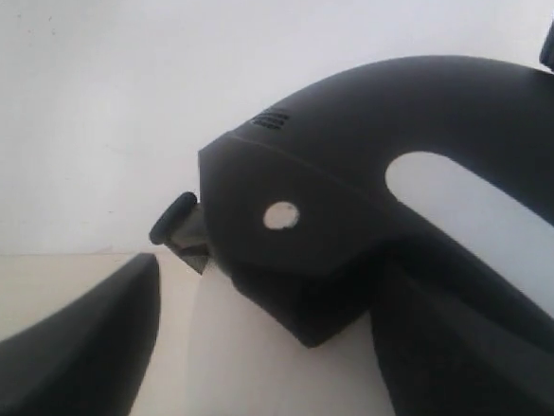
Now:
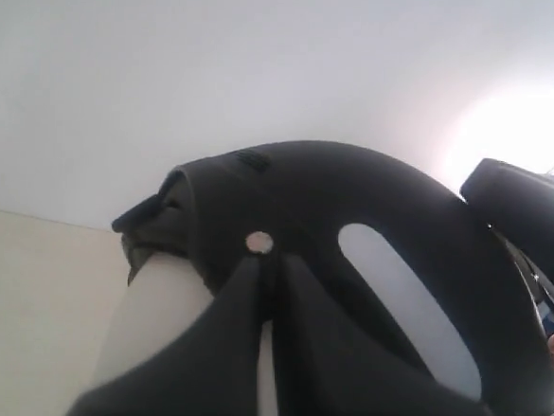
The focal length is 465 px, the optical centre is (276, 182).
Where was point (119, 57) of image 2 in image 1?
[191, 61]
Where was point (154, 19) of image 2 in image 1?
[210, 11]
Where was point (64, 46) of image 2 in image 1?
[139, 68]
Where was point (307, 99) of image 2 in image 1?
[399, 41]
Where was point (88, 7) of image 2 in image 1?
[146, 22]
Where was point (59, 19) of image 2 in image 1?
[125, 44]
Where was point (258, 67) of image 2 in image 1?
[332, 24]
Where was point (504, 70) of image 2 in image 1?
out of view
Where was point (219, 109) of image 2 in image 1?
[305, 82]
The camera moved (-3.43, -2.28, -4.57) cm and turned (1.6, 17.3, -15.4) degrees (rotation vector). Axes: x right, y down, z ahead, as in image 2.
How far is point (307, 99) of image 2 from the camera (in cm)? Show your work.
Match in image 1: (399, 41)
Lens distortion: small
With the camera's turn undone = (399, 41) rotated by (-1.6, -17.3, 15.4) degrees = (287, 78)
Parallax in y = 78 - 99 = -21 px
Pixels from centre = 78 - 182 = -104 px
Depth = (focal length · move down - pixels from centre · move ahead) / parallax = (465 · (-2.28) - (-104) · (-4.57)) / (-21) = (-1060.2 - 475.28) / (-21) = -1535.48 / (-21) = 73.1 cm
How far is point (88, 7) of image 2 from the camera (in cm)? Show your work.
Match in image 1: (146, 22)
Lens distortion: small
With the camera's turn undone = (146, 22) rotated by (-1.6, -17.3, 15.4) degrees = (34, -35)
Parallax in x = 34 - 88 = -54 px
Pixels from centre = 34 - 276 = -242 px
Depth = (focal length · move right - pixels from centre · move ahead) / parallax = (465 · (-3.43) - (-242) · (-4.57)) / (-54) = (-1594.95 - 1105.94) / (-54) = -2700.89 / (-54) = 50.0 cm
